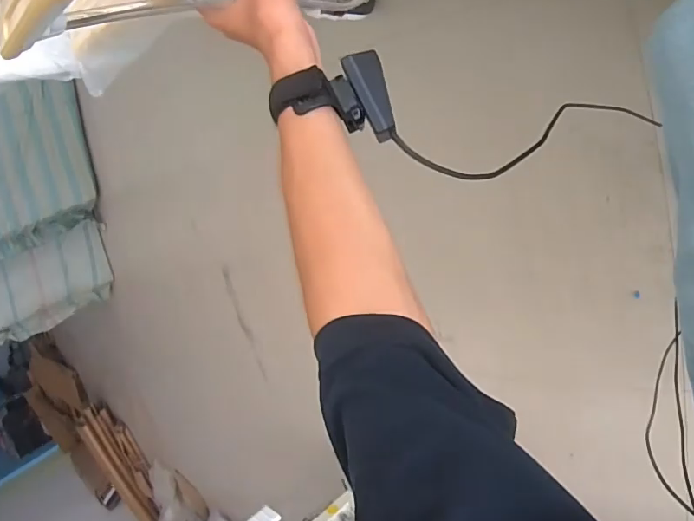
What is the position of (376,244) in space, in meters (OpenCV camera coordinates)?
(0.018, -0.009, 0.327)

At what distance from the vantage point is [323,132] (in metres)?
0.358

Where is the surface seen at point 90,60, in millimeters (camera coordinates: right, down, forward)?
(-511, -365, 882)

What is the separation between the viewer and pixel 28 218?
2.469m

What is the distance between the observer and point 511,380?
1.144 metres

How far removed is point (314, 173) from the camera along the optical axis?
34.0 centimetres

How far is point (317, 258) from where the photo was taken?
31.7 centimetres

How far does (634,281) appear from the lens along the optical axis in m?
0.843

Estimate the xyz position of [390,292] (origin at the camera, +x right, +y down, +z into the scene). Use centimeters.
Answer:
(2.6, 1.9, 31.2)

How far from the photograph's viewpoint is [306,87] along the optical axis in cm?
36.0

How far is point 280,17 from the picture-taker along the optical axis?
0.380m

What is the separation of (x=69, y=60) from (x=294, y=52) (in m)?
0.824

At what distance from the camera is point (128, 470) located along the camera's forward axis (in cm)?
460.0
